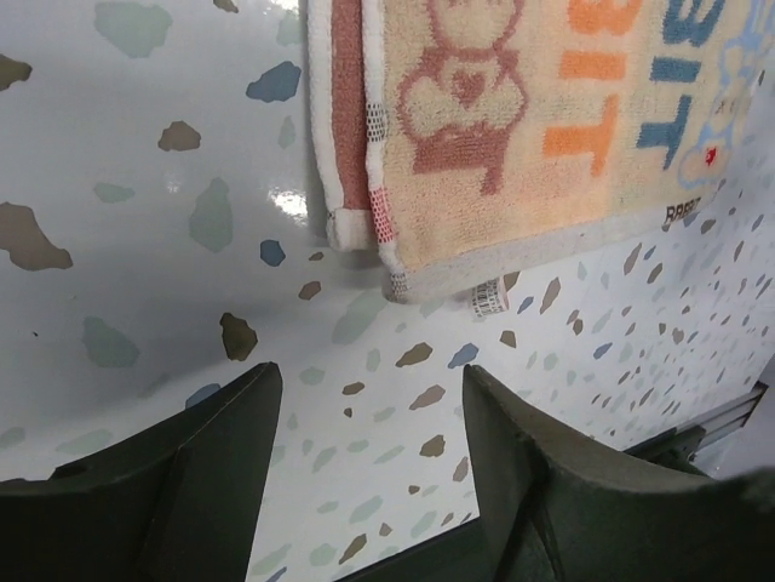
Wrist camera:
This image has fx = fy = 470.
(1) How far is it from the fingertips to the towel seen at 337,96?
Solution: 8.3 centimetres.
